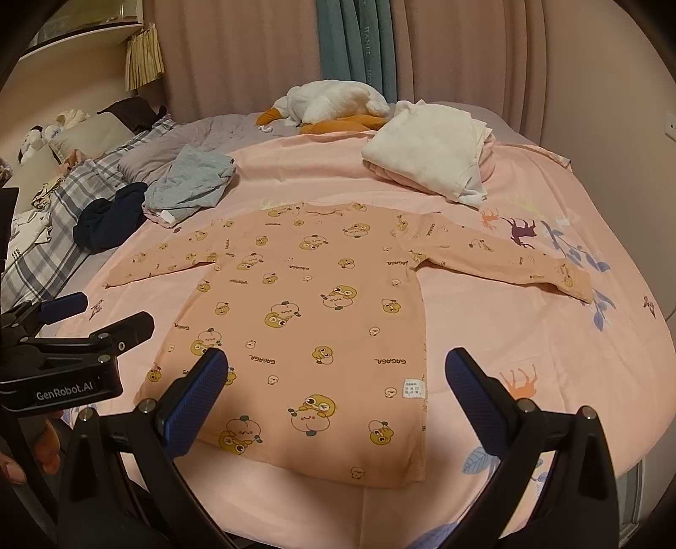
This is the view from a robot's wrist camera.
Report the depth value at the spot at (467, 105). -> About 40.1 in.
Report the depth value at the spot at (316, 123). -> About 28.5 in.
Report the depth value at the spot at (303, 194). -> About 23.3 in.
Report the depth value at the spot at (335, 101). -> About 27.6 in.
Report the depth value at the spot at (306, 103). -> About 30.6 in.
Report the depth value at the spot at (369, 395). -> About 10.0 in.
